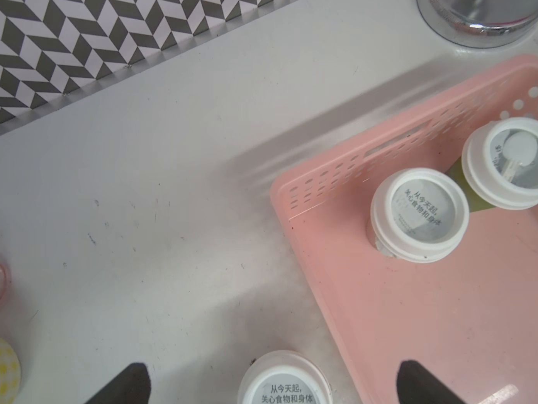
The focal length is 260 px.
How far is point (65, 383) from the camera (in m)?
0.275
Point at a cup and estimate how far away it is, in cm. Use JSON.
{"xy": [285, 398], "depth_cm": 19.3}
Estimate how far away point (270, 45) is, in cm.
35.1
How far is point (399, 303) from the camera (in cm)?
26.3
